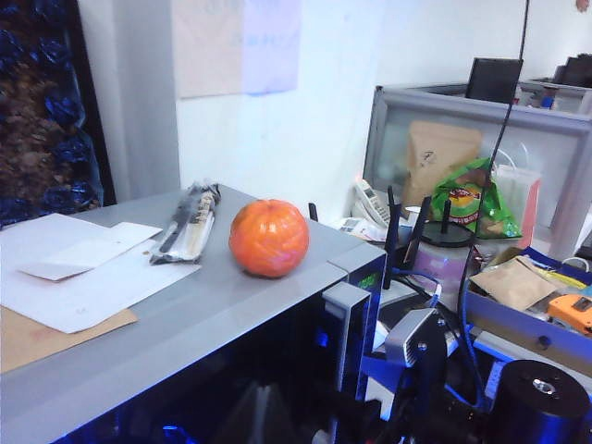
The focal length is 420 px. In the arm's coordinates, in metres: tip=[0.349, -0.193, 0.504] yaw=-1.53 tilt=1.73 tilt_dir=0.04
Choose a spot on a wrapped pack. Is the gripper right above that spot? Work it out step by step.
Wrapped pack: at (185, 222)
Spot straight below the gripper: below the image
Gap right in the image ≈ -0.130 m
Gap up in the image ≈ 0.385 m
Image right, in the arm's axes = (cos(yaw), sin(yaw)) = (cos(-1.53), sin(-1.53)) = (0.041, -0.999)
Image up, in the arm's axes = (-sin(yaw), cos(yaw)) = (0.999, 0.041)
Move = gap right * image right + gap up * image up = -0.130 * (0.041, -0.999) + 0.385 * (0.999, 0.041) = (0.379, 0.146) m
New position = tip + move = (0.349, -0.193) + (0.379, 0.146) = (0.728, -0.047) m
Length of the move = sqrt(0.379^2 + 0.146^2) = 0.406 m
Lined up (within 0.02 m)? 0.406 >= 0.02, so no
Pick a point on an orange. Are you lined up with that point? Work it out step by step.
Orange: at (268, 238)
Spot straight below the gripper: below the image
Gap right in the image ≈ -0.023 m
Gap up in the image ≈ 0.269 m
Image right, in the arm's axes = (cos(yaw), sin(yaw)) = (cos(-1.53), sin(-1.53)) = (0.041, -0.999)
Image up, in the arm's axes = (-sin(yaw), cos(yaw)) = (0.999, 0.041)
Move = gap right * image right + gap up * image up = -0.023 * (0.041, -0.999) + 0.269 * (0.999, 0.041) = (0.268, 0.034) m
New position = tip + move = (0.349, -0.193) + (0.268, 0.034) = (0.617, -0.159) m
Length of the move = sqrt(0.268^2 + 0.034^2) = 0.270 m
Lined up (within 0.02 m)? 0.270 >= 0.02, so no
